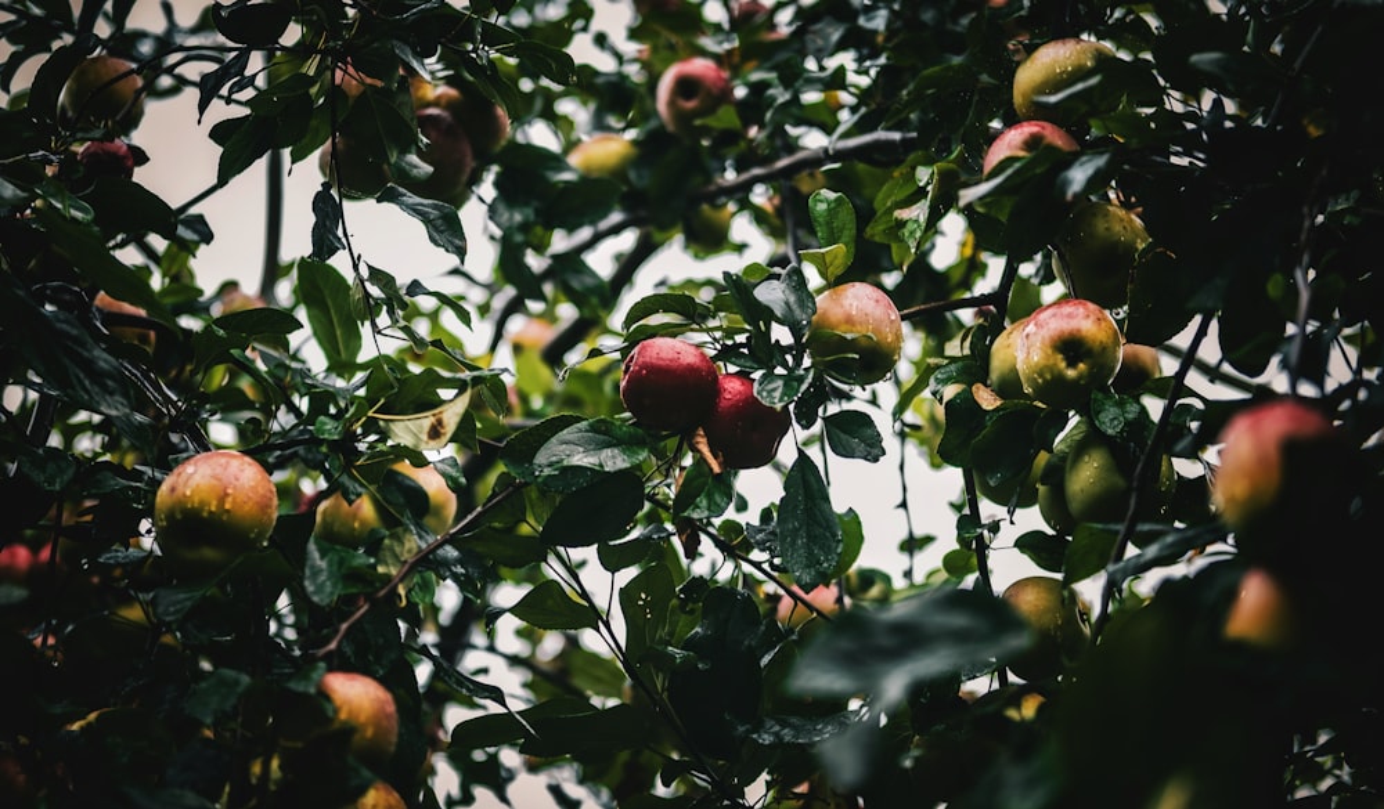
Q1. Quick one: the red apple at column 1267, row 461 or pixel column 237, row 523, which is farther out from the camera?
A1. Pixel column 237, row 523

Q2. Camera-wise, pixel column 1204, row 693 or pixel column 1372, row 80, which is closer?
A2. Pixel column 1204, row 693

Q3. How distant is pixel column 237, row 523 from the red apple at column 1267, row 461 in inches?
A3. 27.0 inches

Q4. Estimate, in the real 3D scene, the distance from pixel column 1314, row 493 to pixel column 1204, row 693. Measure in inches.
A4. 4.8 inches

